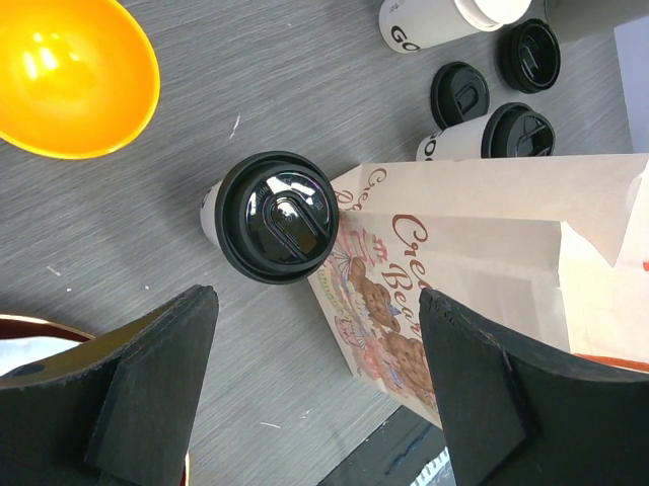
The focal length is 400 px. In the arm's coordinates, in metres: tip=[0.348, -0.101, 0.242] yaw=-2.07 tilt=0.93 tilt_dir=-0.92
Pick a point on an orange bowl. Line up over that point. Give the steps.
Orange bowl: pixel (79, 71)
Where the gripper would land: (230, 264)
Gap right in the picture ≈ -0.082 m
Gap up in the picture ≈ 0.133 m
Picture right, in the arm's axes = (cos(yaw), sin(yaw)) = (cos(-2.07), sin(-2.07)) = (-0.479, -0.878)
Picture up, in the arm's axes = (-sin(yaw), cos(yaw)) = (0.878, -0.479)
Move = gap right * picture right + gap up * picture up = -0.082 * (-0.479, -0.878) + 0.133 * (0.878, -0.479) = (0.156, 0.008) m
Goal = tip + move = (0.348, -0.101) + (0.156, 0.008) = (0.504, -0.093) m
Distance to move = sqrt(0.156^2 + 0.008^2) = 0.156 m
Already lined up (within 0.02 m)? 0.156 >= 0.02, so no
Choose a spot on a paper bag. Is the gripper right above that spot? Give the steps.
Paper bag: pixel (537, 242)
Where the gripper would land: (230, 264)
Gap right in the picture ≈ 0.090 m
Gap up in the picture ≈ 0.018 m
Picture right, in the arm's axes = (cos(yaw), sin(yaw)) = (cos(-2.07), sin(-2.07)) = (-0.479, -0.878)
Picture up, in the arm's axes = (-sin(yaw), cos(yaw)) = (0.878, -0.479)
Move = gap right * picture right + gap up * picture up = 0.090 * (-0.479, -0.878) + 0.018 * (0.878, -0.479) = (-0.027, -0.088) m
Goal = tip + move = (0.348, -0.101) + (-0.027, -0.088) = (0.321, -0.189) m
Distance to move = sqrt((-0.027)^2 + (-0.088)^2) = 0.092 m
Lined up (within 0.02 m)? 0.092 >= 0.02, so no
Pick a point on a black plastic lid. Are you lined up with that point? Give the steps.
Black plastic lid: pixel (458, 90)
Where the gripper would land: (230, 264)
Gap right in the picture ≈ 0.299 m
Gap up in the picture ≈ 0.181 m
Picture right, in the arm's axes = (cos(yaw), sin(yaw)) = (cos(-2.07), sin(-2.07)) = (-0.479, -0.878)
Picture up, in the arm's axes = (-sin(yaw), cos(yaw)) = (0.878, -0.479)
Move = gap right * picture right + gap up * picture up = 0.299 * (-0.479, -0.878) + 0.181 * (0.878, -0.479) = (0.016, -0.349) m
Goal = tip + move = (0.348, -0.101) + (0.016, -0.349) = (0.364, -0.450) m
Distance to move = sqrt(0.016^2 + (-0.349)^2) = 0.349 m
Lined up (within 0.02 m)? 0.349 >= 0.02, so no
